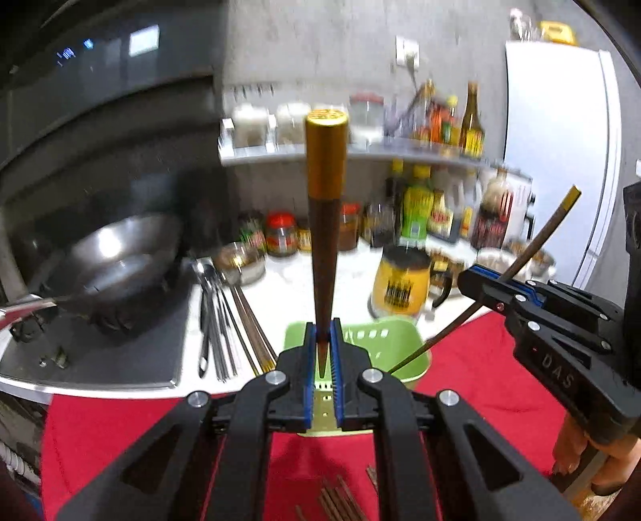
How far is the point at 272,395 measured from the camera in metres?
0.068

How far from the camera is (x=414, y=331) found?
245 millimetres

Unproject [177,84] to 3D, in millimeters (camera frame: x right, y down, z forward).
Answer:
(-325, -424, 371)

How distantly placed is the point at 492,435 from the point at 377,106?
629mm

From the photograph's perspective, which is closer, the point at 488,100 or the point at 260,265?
the point at 260,265

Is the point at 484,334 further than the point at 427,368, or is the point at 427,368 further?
the point at 484,334

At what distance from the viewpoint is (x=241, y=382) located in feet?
1.073

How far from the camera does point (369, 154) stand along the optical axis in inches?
20.16

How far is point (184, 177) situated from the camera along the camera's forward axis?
1.695ft

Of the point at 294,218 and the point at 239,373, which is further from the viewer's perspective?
the point at 294,218

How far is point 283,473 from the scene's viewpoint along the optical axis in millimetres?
215

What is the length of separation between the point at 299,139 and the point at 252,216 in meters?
0.227

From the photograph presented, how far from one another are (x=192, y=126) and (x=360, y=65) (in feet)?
1.540

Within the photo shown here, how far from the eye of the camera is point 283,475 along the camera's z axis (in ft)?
0.694

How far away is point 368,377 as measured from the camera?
7.4 cm

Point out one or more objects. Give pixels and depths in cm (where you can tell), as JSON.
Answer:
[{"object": "red tablecloth", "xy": [493, 373], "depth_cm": 31.7}, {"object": "wok", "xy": [116, 257], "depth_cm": 45.7}, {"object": "gold-capped chopstick", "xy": [325, 225]}]

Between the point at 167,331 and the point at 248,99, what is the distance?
1.793 feet

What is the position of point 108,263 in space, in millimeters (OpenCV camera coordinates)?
(-520, -16, 443)
